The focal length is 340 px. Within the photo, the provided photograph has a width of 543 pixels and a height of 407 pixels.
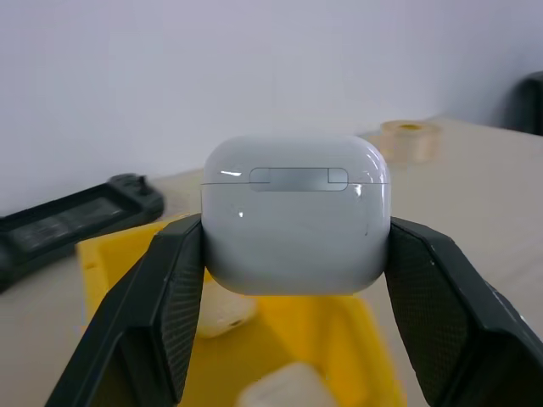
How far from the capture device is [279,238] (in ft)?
0.289

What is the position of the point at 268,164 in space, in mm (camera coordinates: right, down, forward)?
(-1, -10, 87)

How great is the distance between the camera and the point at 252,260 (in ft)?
0.291

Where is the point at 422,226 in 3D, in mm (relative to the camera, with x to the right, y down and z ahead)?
(39, 6, 86)

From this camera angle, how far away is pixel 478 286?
0.062 metres

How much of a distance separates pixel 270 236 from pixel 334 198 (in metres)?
0.019

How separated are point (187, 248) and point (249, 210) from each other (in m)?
0.018

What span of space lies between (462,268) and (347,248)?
0.091 feet

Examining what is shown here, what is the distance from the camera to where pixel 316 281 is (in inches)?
3.45

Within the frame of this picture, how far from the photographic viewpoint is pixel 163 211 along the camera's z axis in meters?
0.434

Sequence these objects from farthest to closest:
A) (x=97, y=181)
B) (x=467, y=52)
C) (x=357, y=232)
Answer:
(x=467, y=52), (x=97, y=181), (x=357, y=232)

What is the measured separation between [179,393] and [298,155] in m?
0.061

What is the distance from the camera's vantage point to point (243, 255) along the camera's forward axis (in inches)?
3.50

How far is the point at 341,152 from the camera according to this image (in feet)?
0.287

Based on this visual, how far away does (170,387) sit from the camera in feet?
0.214

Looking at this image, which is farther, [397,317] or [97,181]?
[97,181]

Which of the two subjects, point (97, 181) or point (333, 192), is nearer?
point (333, 192)

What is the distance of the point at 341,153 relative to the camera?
0.088 m

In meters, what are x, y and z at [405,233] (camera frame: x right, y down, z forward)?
(0.034, 0.007, 0.084)

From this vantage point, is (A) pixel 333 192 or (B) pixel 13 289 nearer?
(A) pixel 333 192

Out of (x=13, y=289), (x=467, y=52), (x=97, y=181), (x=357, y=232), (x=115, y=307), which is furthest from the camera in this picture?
(x=467, y=52)

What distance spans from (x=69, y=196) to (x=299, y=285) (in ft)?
1.525
